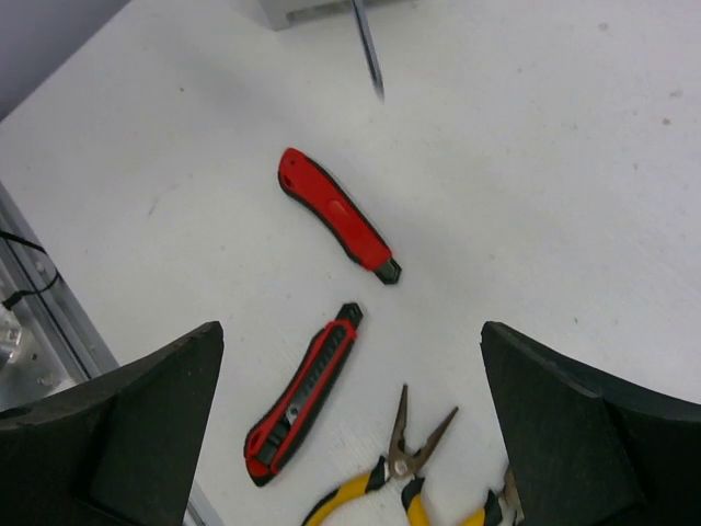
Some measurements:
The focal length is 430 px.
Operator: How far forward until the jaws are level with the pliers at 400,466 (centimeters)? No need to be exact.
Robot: 2 cm.
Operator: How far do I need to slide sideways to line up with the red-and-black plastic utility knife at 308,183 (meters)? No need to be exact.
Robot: Left: 0.04 m.
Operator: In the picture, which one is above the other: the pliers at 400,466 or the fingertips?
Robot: The fingertips.
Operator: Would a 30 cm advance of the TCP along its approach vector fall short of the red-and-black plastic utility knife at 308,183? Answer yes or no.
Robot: No.
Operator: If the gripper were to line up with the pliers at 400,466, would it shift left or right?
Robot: Right.
